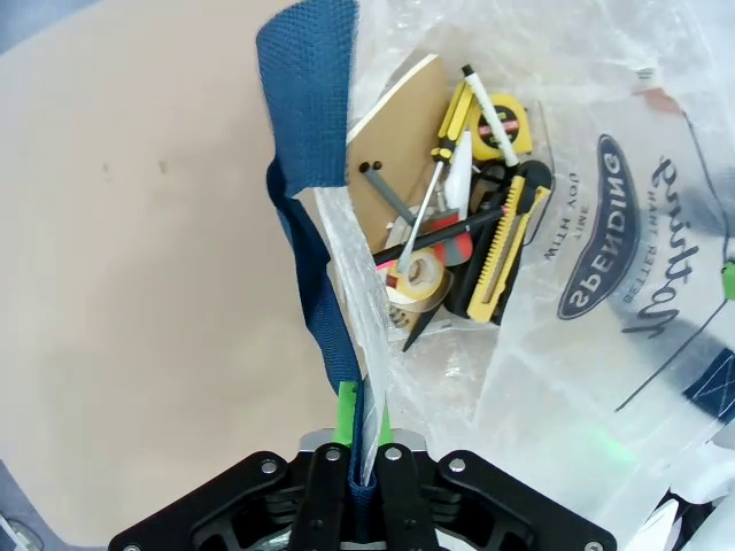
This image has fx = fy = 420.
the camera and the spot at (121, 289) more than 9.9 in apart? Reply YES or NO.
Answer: YES
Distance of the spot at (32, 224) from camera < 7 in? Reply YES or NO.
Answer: NO
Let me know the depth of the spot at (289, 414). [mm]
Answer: 395
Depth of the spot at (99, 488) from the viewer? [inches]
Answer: 14.8
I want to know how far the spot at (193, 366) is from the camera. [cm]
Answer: 36.8
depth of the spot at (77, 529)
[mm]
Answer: 384
